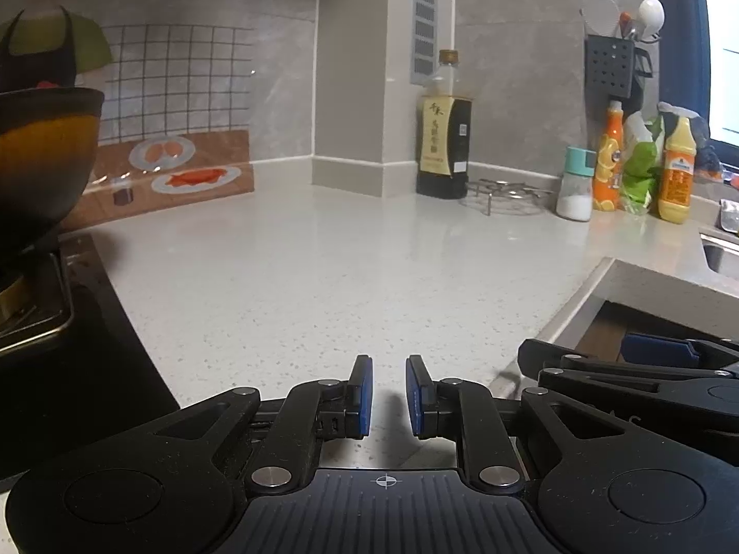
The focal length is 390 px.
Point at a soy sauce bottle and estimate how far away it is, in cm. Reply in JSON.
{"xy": [445, 109], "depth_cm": 60.8}
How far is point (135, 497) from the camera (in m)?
0.047
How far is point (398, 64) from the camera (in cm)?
60.2
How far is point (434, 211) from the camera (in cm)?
57.5
